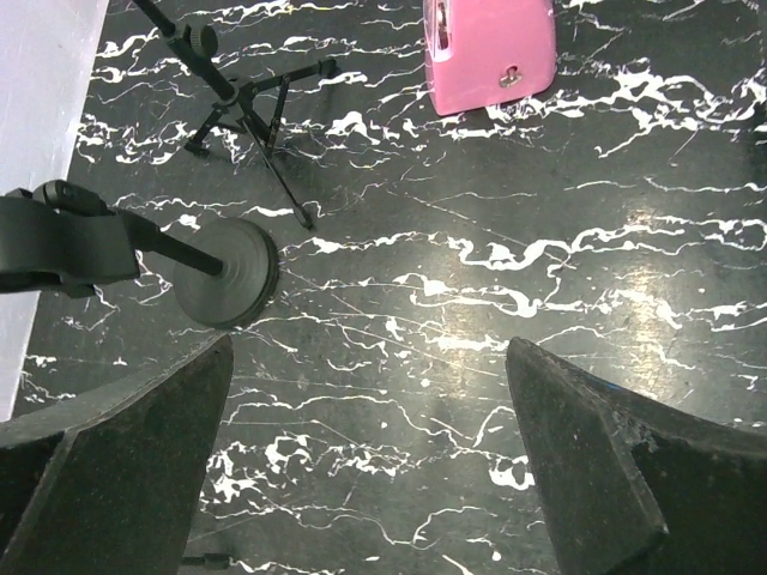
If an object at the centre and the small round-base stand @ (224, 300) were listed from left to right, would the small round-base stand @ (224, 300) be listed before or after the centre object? Before.
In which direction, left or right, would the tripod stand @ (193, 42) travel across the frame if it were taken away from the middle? Left.
